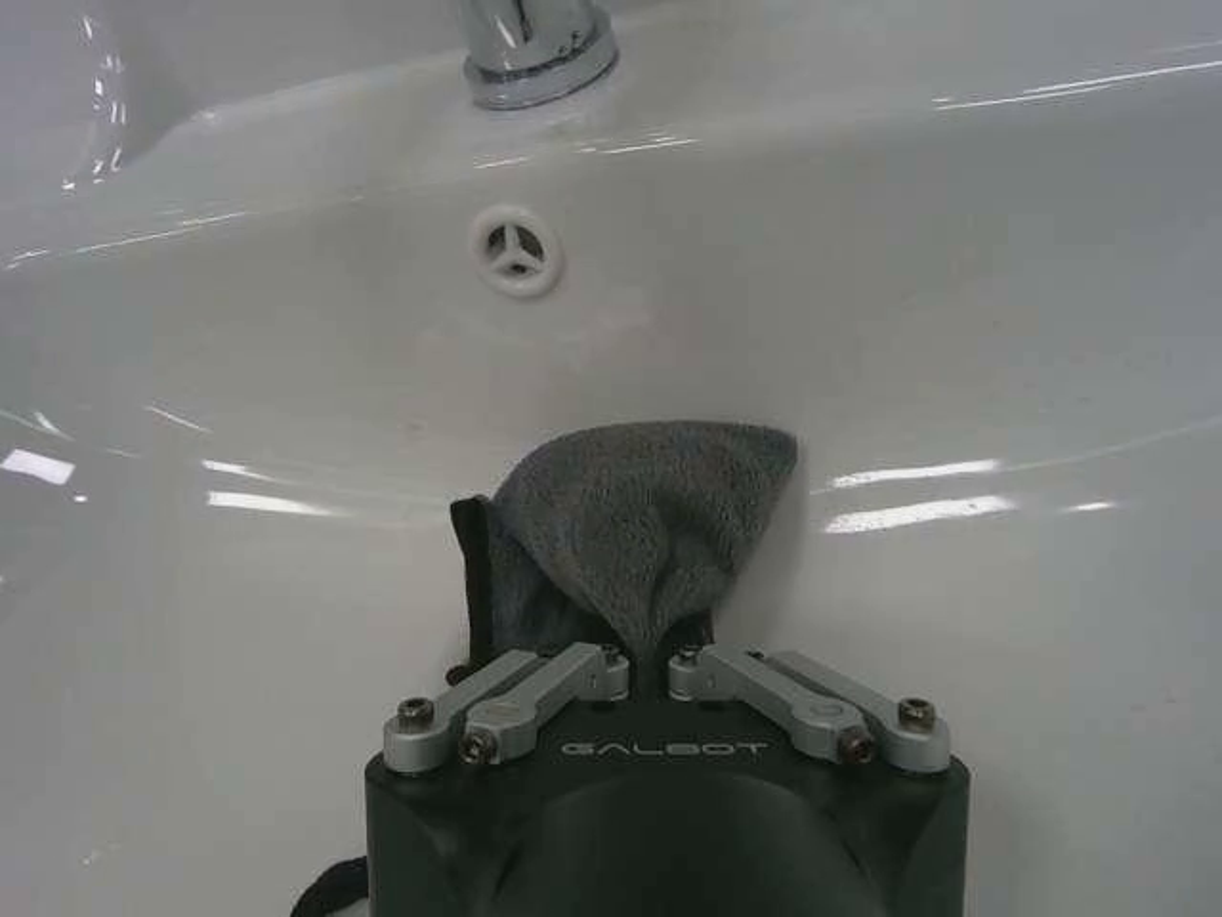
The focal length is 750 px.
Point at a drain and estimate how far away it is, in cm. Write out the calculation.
Location: (516, 249)
Endpoints: (516, 207), (516, 297)
Apparent size = 297 - 207 = 90 px
Physical size ≈ 2.6 cm
Distance from the camera = focal length * physical size / apparent size = 750 * 2.6 / 90 = 21.7 cm
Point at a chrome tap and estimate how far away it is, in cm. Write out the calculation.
Location: (537, 48)
Endpoints: (470, 54), (617, 54)
Apparent size = 617 - 470 = 147 px
Physical size ≈ 4.5 cm
Distance from the camera = focal length * physical size / apparent size = 750 * 4.5 / 147 = 23.0 cm
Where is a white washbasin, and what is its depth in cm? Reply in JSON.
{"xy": [905, 237], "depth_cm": 18.5}
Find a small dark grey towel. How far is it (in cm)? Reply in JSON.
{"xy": [621, 530], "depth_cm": 17.3}
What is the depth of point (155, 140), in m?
0.296
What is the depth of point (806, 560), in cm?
22.2
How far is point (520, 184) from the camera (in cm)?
20.7
